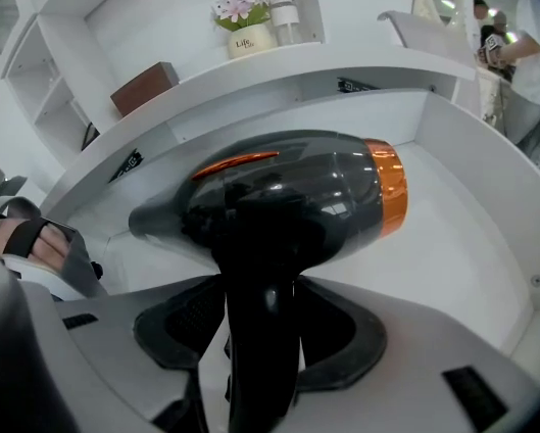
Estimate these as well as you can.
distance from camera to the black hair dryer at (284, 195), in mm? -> 77mm
